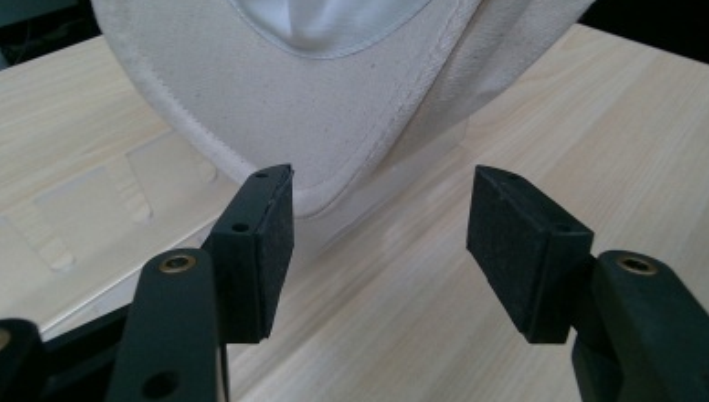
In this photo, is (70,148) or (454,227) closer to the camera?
(454,227)

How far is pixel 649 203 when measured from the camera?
0.242 metres

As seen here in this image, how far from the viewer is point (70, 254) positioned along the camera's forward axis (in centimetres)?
18.2

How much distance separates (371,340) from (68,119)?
0.290 meters

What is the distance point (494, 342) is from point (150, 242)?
0.602ft

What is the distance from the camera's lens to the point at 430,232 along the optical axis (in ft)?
0.758

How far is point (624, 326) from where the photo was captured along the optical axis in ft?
0.203

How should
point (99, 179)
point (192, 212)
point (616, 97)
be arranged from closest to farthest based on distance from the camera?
point (99, 179) < point (192, 212) < point (616, 97)

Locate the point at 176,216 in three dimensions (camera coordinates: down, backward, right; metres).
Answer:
(0.008, -0.215, -0.097)

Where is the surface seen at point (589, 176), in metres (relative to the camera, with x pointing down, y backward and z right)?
(-0.016, -0.258, 0.154)

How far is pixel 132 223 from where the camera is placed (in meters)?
0.197

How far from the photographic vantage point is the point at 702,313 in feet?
0.202

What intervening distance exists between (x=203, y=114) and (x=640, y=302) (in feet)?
0.615

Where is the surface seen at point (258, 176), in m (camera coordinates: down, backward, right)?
(-0.007, -0.106, -0.026)

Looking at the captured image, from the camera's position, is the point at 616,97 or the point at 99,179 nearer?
the point at 99,179

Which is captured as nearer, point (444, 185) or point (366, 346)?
point (366, 346)

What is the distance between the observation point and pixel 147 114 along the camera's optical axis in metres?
0.311

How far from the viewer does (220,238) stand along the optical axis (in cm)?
7.7

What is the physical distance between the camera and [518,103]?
1.018 feet

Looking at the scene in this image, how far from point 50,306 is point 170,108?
0.363 feet

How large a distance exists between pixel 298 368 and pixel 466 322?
8.4 cm

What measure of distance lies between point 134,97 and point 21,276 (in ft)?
0.649

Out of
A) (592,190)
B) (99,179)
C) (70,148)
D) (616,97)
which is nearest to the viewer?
(99,179)
